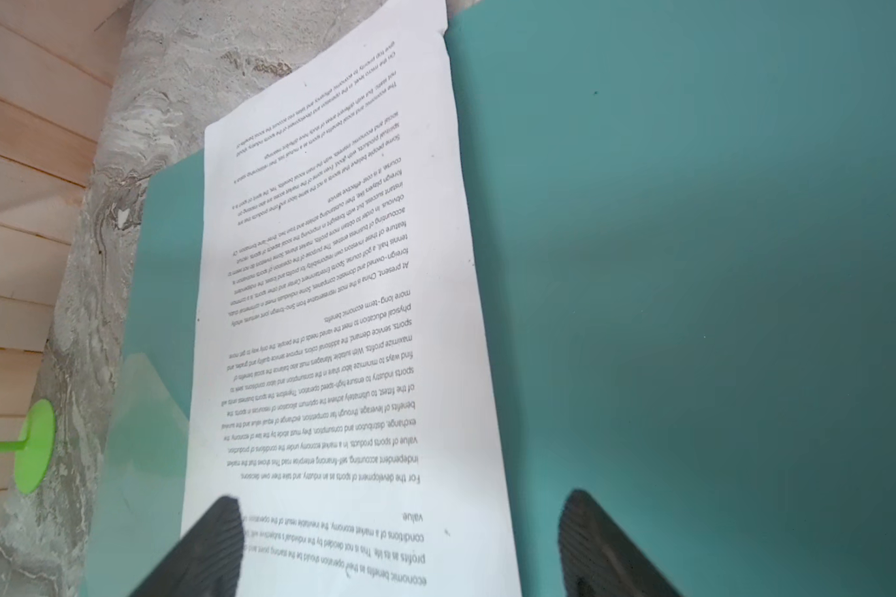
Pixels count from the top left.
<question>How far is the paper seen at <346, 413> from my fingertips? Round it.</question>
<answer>12 cm</answer>
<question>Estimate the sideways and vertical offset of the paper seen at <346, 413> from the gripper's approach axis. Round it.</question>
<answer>left: 2 cm, down: 7 cm</answer>
